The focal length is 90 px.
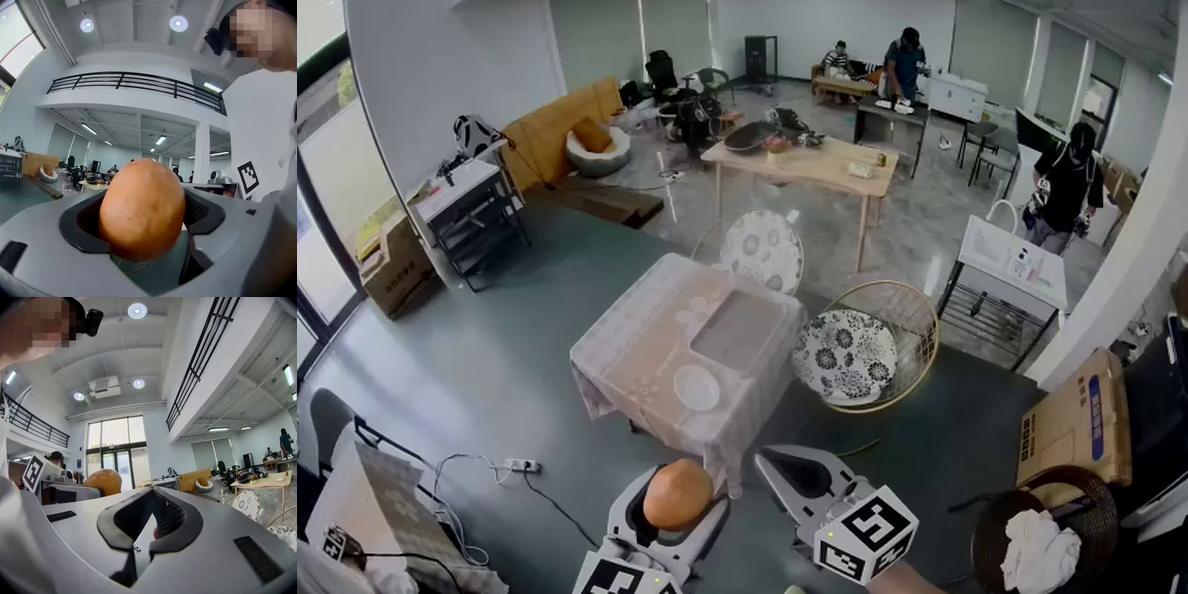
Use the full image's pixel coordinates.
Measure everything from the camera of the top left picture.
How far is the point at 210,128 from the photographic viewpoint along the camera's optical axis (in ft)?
6.319

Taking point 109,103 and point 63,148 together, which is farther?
point 63,148

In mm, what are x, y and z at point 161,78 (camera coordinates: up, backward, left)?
(1915, -2023, -384)

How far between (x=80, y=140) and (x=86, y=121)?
2991 mm

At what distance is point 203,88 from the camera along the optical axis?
12.305 feet

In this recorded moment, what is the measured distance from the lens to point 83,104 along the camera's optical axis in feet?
5.304

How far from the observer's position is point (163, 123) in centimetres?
264.9

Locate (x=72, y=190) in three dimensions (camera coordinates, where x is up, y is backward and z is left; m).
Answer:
(-1.548, -2.353, 2.709)

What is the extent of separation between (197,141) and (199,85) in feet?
13.419

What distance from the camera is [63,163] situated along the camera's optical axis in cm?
344.1

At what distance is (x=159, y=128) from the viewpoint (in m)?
3.061

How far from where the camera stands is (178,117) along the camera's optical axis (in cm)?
173.9

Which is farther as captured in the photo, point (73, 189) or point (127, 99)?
point (73, 189)

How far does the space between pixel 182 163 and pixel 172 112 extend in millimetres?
6004

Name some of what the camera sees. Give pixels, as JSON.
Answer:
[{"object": "food", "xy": [141, 211]}]

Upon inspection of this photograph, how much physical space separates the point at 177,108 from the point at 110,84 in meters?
1.842

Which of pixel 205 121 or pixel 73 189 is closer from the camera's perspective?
pixel 205 121

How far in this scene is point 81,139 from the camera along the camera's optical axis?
4.902m
